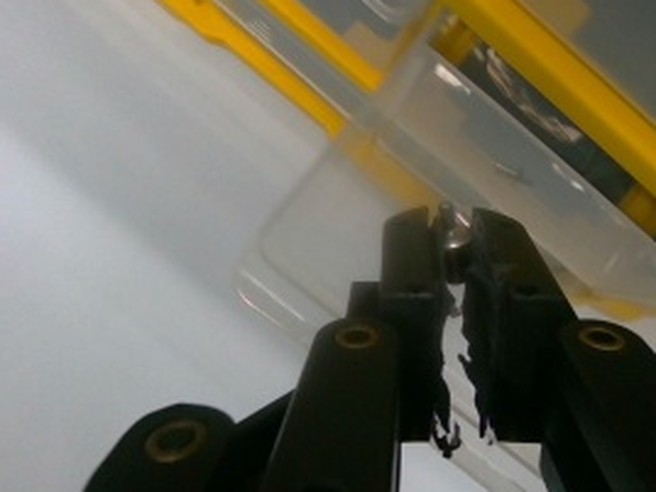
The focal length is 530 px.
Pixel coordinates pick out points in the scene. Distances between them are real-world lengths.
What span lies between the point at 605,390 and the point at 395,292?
33 millimetres

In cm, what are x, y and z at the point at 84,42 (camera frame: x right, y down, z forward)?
(-14.0, -11.9, 32.4)

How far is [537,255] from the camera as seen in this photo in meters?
0.088

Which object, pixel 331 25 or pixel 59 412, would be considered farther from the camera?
pixel 59 412

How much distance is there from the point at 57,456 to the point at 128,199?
15.3cm

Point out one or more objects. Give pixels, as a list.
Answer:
- clear tray [542,211]

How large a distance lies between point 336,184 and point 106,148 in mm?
135

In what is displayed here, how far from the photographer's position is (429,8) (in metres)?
0.131

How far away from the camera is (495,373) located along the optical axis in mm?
79

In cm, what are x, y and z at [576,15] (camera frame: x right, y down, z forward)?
(5.6, -5.2, 11.2)

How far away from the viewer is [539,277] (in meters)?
0.081

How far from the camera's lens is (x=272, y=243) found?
328 millimetres

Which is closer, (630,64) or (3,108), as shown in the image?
(630,64)

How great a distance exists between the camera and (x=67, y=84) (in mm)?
325

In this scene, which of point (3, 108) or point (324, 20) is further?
point (3, 108)

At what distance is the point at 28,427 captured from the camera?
12.89 inches

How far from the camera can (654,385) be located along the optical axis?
6.0 centimetres

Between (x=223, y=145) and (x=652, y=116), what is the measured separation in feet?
0.834
